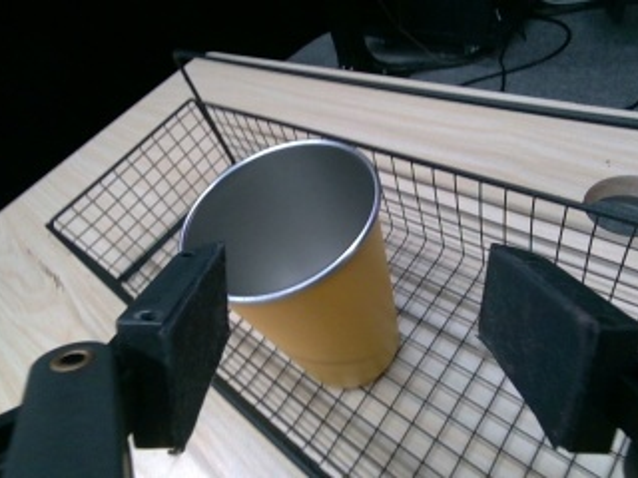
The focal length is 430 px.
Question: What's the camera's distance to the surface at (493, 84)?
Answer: The depth is 141.6 cm.

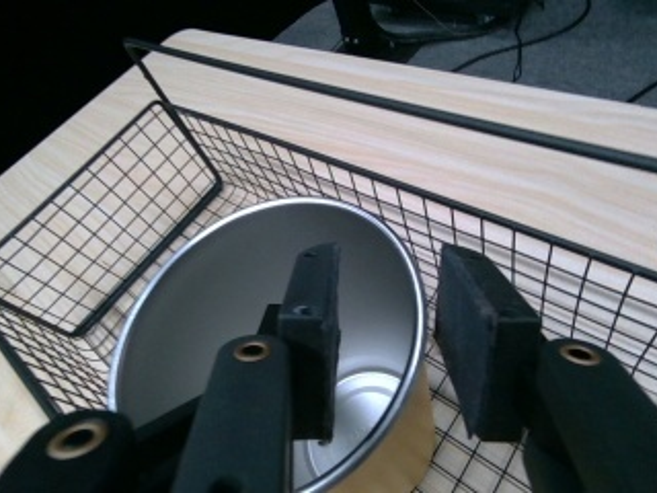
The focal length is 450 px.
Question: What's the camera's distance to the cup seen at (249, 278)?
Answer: The depth is 15.4 cm.

